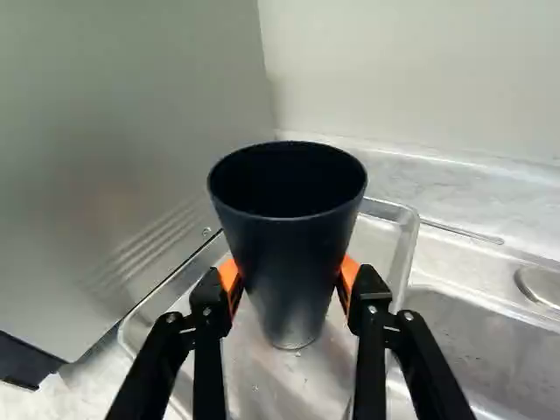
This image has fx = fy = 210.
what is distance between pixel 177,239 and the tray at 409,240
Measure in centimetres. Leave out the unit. 28.1
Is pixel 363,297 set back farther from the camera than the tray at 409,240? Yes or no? No
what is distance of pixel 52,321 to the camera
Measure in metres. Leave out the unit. 0.159
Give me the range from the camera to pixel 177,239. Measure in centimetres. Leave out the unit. 24.1
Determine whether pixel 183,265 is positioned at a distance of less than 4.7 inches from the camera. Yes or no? No
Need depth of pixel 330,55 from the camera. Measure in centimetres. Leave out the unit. 29.3
